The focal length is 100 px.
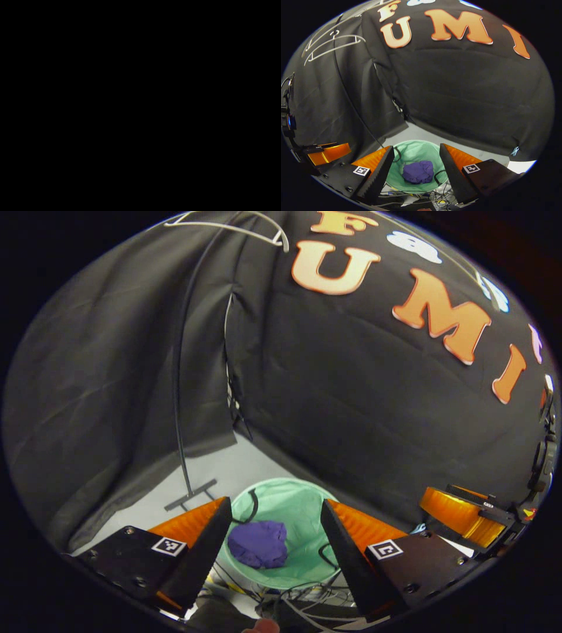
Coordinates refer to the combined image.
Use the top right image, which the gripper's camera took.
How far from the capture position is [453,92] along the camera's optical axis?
0.650 metres

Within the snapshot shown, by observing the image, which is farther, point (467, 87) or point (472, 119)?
point (472, 119)

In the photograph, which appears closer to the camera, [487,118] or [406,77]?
[487,118]

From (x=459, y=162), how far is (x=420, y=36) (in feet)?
2.333

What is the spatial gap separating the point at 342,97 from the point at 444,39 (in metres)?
1.046

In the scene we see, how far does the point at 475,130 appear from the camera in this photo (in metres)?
0.734

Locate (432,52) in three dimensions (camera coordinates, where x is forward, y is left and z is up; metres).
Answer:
(0.523, -0.079, 0.395)

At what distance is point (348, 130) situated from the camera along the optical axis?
82.0 centimetres

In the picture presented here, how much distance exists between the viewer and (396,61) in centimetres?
72.8

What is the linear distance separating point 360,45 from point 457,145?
1700 mm

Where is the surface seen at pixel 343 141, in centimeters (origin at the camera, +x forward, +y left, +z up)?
(74.8, 92.1, -48.4)

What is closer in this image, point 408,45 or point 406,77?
point 408,45

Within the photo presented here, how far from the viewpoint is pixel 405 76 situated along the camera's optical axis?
798 mm

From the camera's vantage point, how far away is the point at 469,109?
0.657 m

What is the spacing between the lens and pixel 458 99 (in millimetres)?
661

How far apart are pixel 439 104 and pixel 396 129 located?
2.890 ft

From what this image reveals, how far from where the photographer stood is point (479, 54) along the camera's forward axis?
1.259ft
